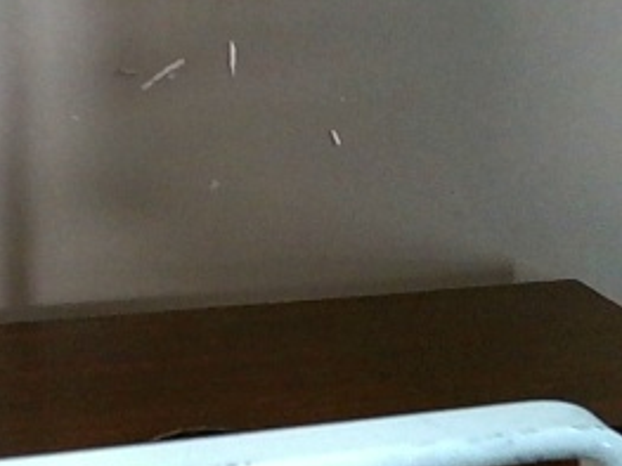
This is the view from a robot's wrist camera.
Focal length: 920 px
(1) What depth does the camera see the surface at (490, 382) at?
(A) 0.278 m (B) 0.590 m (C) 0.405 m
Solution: (A) 0.278 m
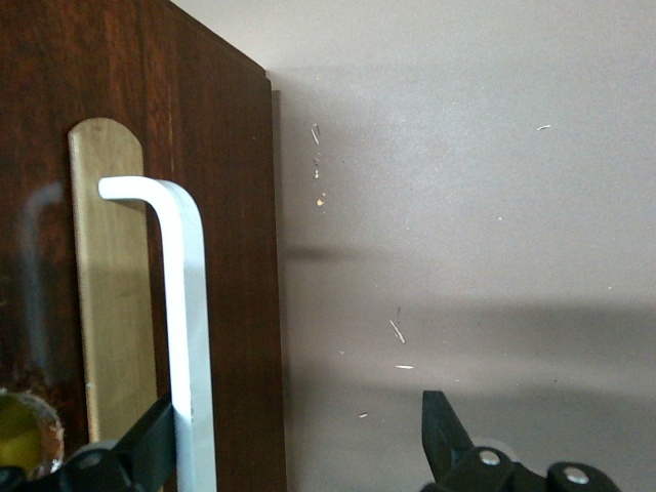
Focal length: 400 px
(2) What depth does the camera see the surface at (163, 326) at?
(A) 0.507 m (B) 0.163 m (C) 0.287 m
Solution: (B) 0.163 m
